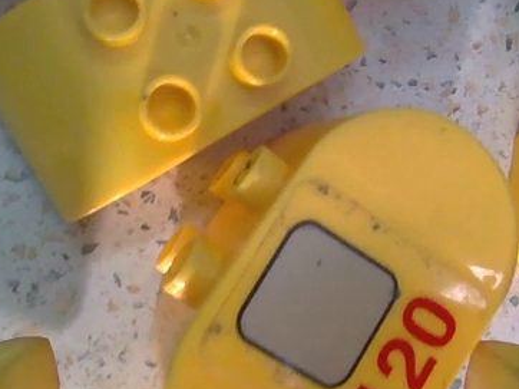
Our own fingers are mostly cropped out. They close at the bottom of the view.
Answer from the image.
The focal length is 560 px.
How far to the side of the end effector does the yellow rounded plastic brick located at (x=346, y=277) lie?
1.2 cm right

